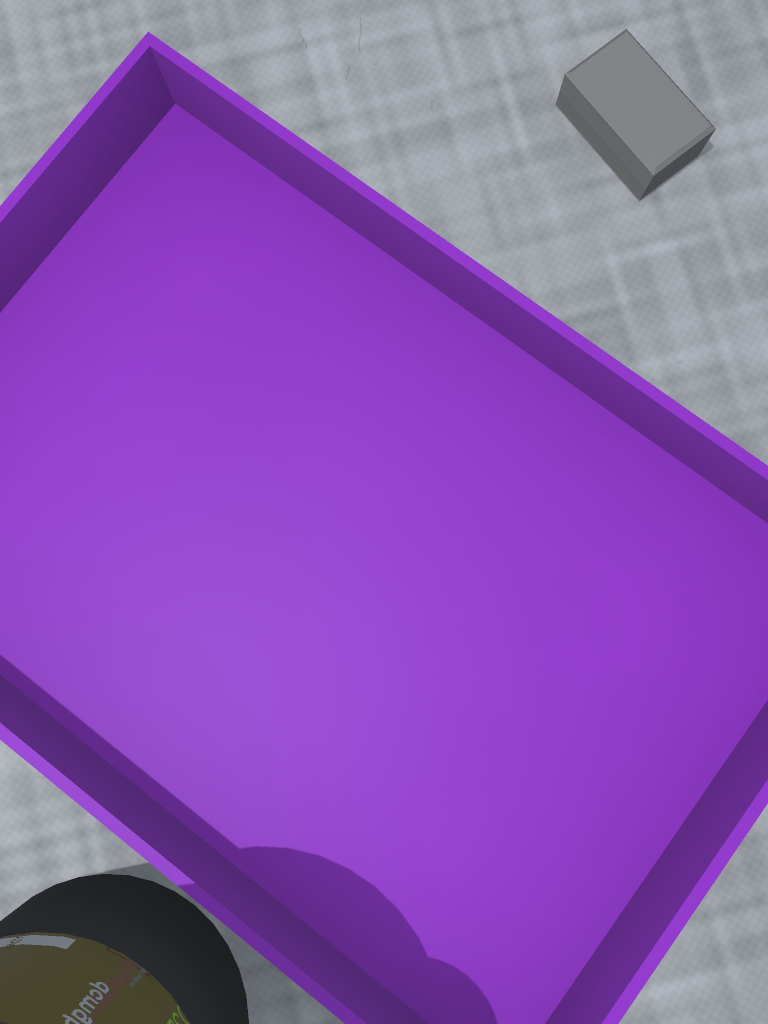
<question>The block at 633,114 and pixel 278,726: distance? Use a full sentence.</question>
<answer>The Euclidean distance from the block at 633,114 to pixel 278,726 measures 0.192 m.</answer>
<question>Can you tell me which is farther away, pixel 700,891 or the block at 633,114? Use a full sentence.</question>
<answer>Comparing pixel 700,891 with the block at 633,114, the object at greater depth is the block at 633,114.</answer>
<question>Checking: how far is pixel 449,898 from my camera right now? Tell me briefly.</question>
<answer>The z-distance from the camera to pixel 449,898 is 0.209 m.</answer>
<question>I want to know how far pixel 300,691 is from pixel 134,527. Use a full sentence.</question>
<answer>Taking depth into account, pixel 300,691 and pixel 134,527 are 0.064 m apart.</answer>
<question>Distance of pixel 259,794 from the lens? Answer in a sentence.</question>
<answer>The distance from the camera to pixel 259,794 comes out to 0.213 m.</answer>
<question>How far away from the viewer does pixel 278,726 sit? Tell me briefly.</question>
<answer>The camera is separated from pixel 278,726 by 0.215 m.</answer>
<question>Estimate how far from the lens pixel 300,691 is. Tell me briefly.</question>
<answer>The camera depth at pixel 300,691 is 0.216 m.</answer>
